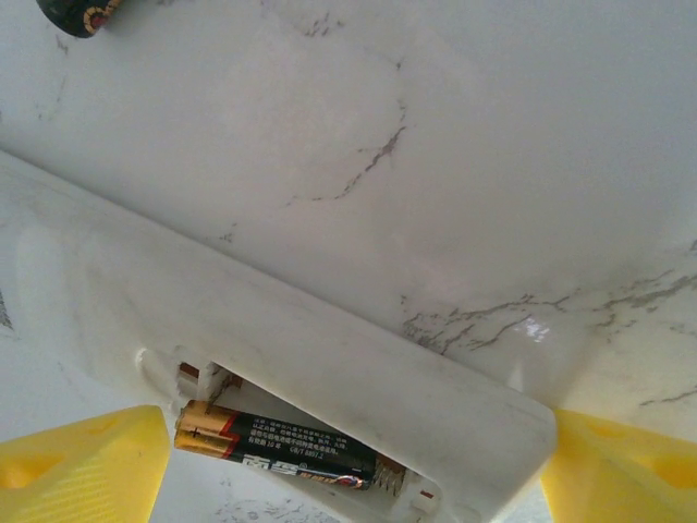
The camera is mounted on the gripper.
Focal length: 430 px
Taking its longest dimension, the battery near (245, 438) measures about 4.2 centimetres.
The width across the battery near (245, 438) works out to 1.0 centimetres.
